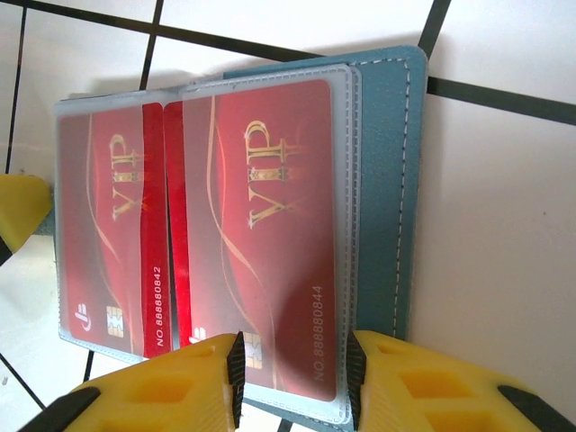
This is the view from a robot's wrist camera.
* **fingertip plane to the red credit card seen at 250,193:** 2.3 centimetres
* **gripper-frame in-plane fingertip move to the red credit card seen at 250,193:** left by 1.2 centimetres; up by 3.5 centimetres
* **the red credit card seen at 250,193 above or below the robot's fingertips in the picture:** above
